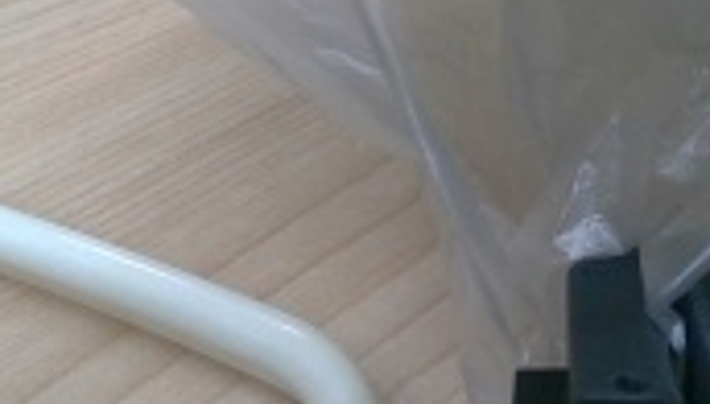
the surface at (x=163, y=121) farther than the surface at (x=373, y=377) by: 4.0 centimeters.
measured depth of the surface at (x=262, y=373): 14.3 centimeters.
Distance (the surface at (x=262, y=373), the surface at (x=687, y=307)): 7.3 centimeters.
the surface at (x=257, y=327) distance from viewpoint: 14.2 centimeters.
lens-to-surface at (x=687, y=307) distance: 9.2 centimeters.
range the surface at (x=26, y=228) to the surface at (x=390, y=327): 6.1 centimeters.
